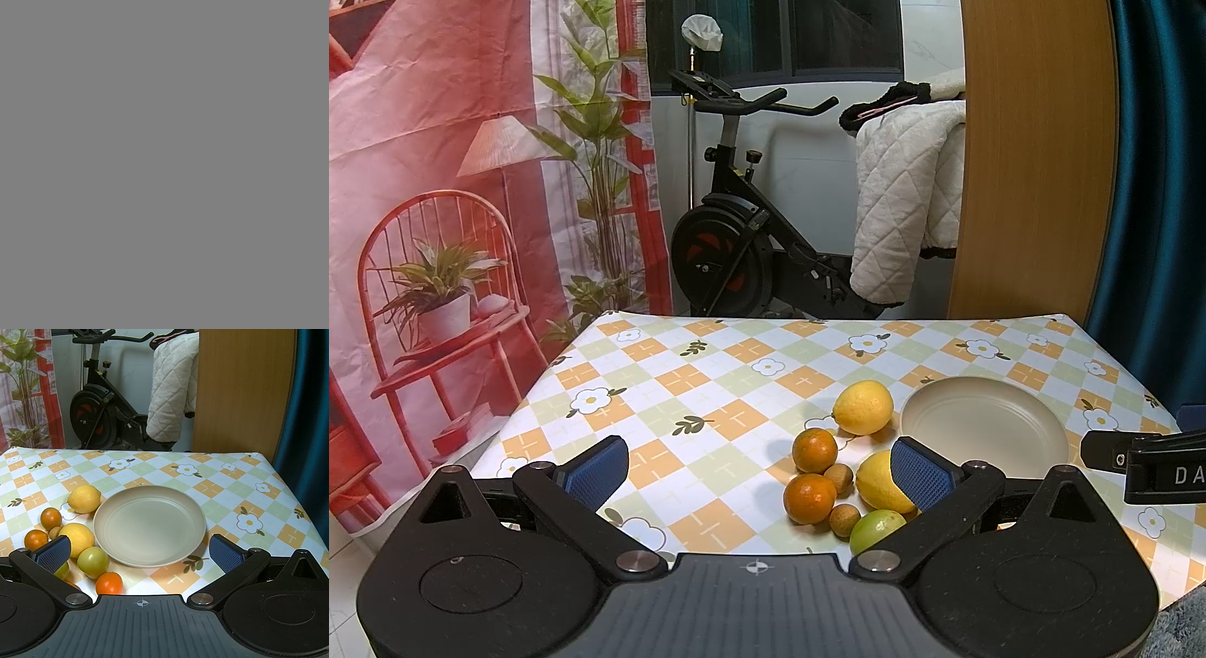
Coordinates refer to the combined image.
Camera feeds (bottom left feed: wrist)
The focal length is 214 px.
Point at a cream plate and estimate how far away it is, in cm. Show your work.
Pixel: (150, 526)
Edge pixels: (93, 526), (206, 526)
Apparent size = 206 - 93 = 113 px
Physical size ≈ 19.4 cm
Distance from the camera = focal length × physical size / apparent size = 214 × 19.4 / 113 = 36.7 cm
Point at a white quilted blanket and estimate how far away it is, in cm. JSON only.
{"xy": [173, 391], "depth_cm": 81.0}
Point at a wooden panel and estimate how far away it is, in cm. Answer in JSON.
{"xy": [244, 372], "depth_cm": 52.4}
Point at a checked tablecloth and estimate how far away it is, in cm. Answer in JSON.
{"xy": [221, 486], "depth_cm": 47.5}
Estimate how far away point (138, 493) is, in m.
0.434
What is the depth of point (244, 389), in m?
0.554
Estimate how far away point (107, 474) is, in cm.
53.0
